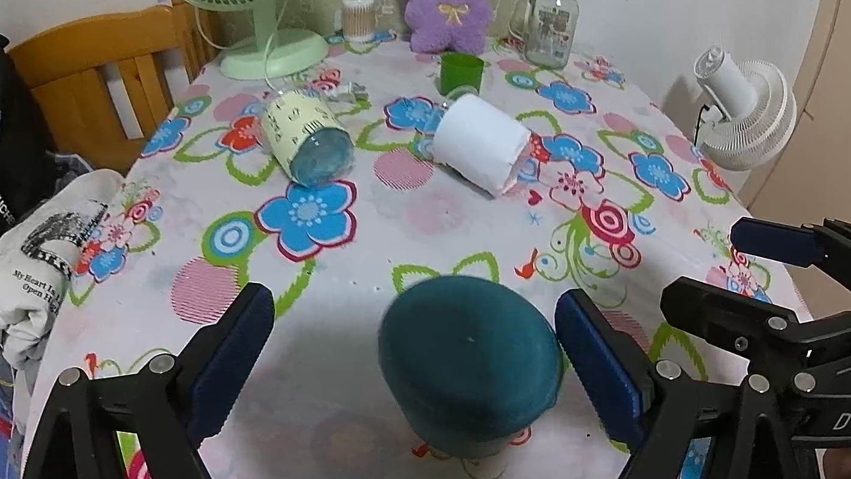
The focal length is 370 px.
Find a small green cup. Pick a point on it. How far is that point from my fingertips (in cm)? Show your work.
Where the fingertips would meet: at (410, 280), depth ≈ 13.1 cm
Small green cup: at (460, 69), depth ≈ 41.0 cm
Forward = object depth - fingertip depth = 41.0 - 13.1 = 27.9 cm
Right of the fingertips ≈ 5.6 cm
Down from the fingertips ≈ -16.7 cm
Straight-line distance = sqrt(forward^2 + right^2 + down^2) = sqrt(27.9^2 + 5.6^2 + (-16.7)^2) = 33.0 cm
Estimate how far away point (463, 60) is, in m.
0.44
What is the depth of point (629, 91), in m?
0.51
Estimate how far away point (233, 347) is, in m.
0.08
